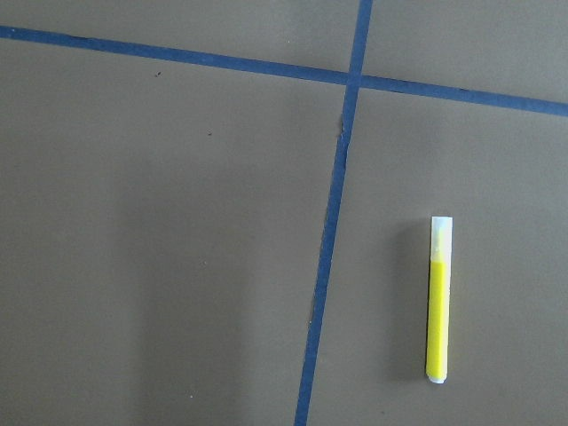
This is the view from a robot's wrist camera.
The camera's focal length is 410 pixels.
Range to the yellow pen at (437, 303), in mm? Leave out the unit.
332
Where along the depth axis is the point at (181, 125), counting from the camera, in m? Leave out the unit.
0.339
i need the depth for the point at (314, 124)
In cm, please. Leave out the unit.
33.6
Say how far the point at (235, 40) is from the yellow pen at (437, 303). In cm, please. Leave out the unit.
27.0
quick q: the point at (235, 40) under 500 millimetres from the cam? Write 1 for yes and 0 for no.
1
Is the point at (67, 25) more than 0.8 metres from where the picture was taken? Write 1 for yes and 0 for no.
0
